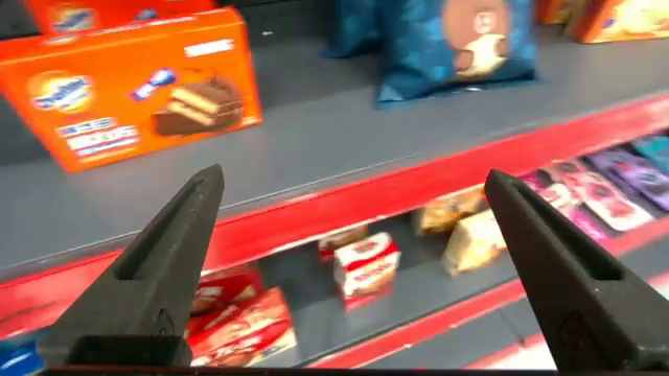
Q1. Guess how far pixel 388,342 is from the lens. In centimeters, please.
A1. 65.0 centimeters

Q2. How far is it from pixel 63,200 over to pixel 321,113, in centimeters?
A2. 25.2 centimeters

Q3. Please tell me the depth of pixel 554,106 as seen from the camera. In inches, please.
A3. 14.8 inches

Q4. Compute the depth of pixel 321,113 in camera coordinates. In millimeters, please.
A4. 379 millimeters

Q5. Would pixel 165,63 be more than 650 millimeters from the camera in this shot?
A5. no

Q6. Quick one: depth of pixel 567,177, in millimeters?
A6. 753 millimeters

